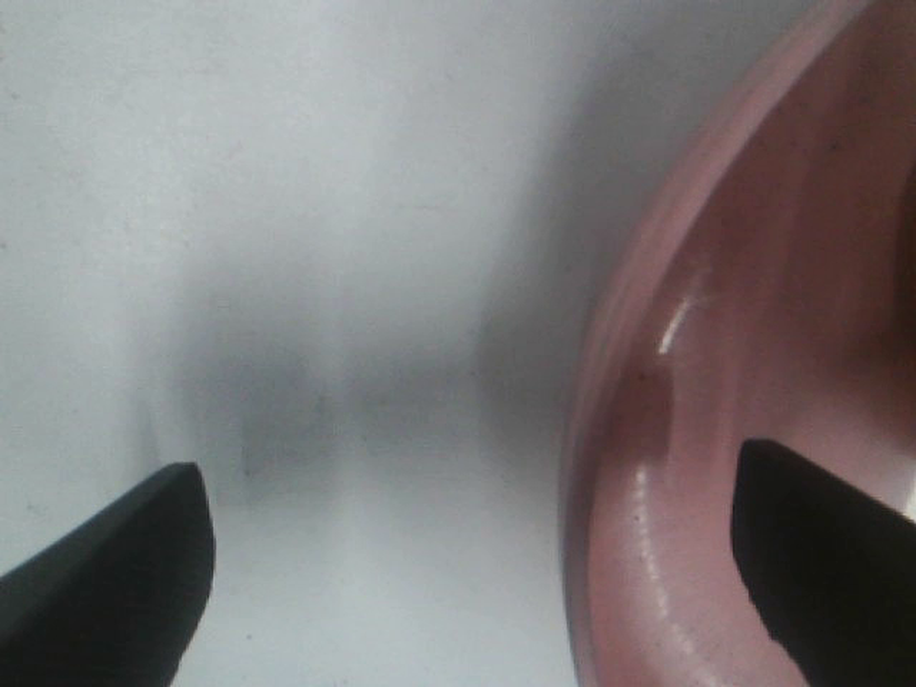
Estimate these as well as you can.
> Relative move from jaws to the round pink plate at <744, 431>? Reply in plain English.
0.053 m right, 0.005 m up and 0.014 m forward in the hand's frame.
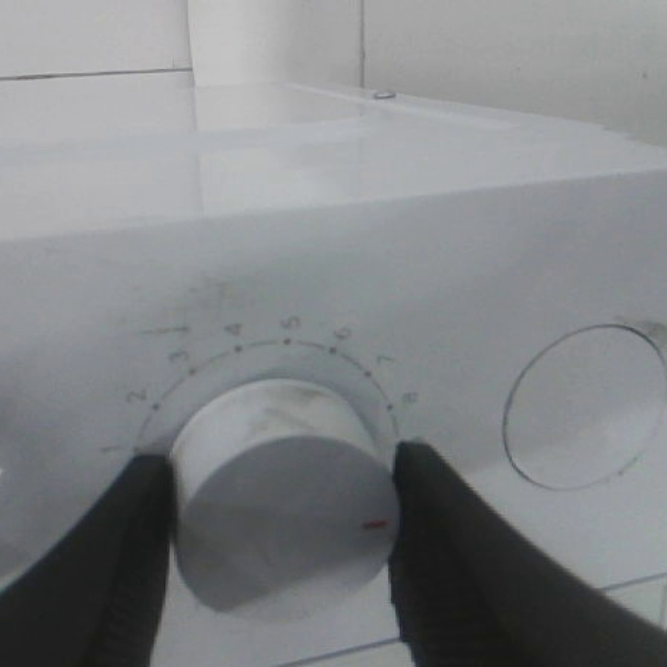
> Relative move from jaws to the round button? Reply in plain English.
0.060 m right, 0.008 m up and 0.018 m forward in the hand's frame.
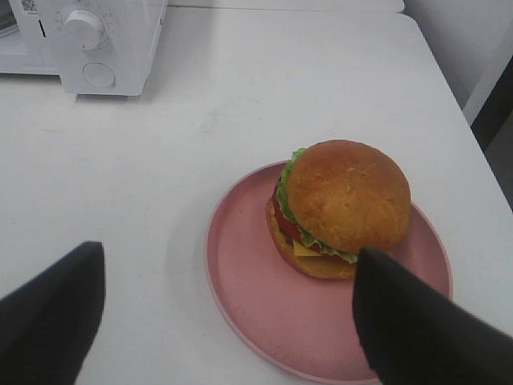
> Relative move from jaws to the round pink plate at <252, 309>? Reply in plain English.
0.017 m right, 0.160 m down and 0.179 m forward in the hand's frame.
